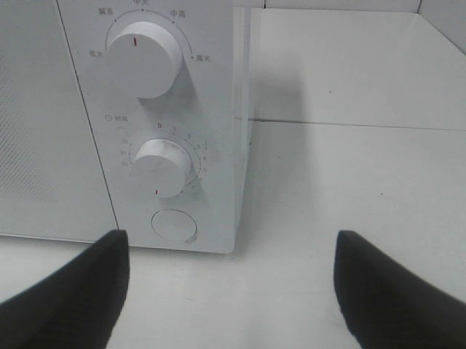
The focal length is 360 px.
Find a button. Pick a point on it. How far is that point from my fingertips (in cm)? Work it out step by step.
Where the fingertips would meet: at (233, 255), depth ≈ 12.0 cm
Button: at (172, 225), depth ≈ 28.3 cm
Forward = object depth - fingertip depth = 28.3 - 12.0 = 16.3 cm
Right of the fingertips ≈ -4.7 cm
Down from the fingertips ≈ 1.9 cm
Straight-line distance = sqrt(forward^2 + right^2 + down^2) = sqrt(16.3^2 + (-4.7)^2 + 1.9^2) = 17.1 cm
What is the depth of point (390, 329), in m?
0.087
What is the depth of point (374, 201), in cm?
37.3
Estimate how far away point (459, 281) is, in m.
0.295
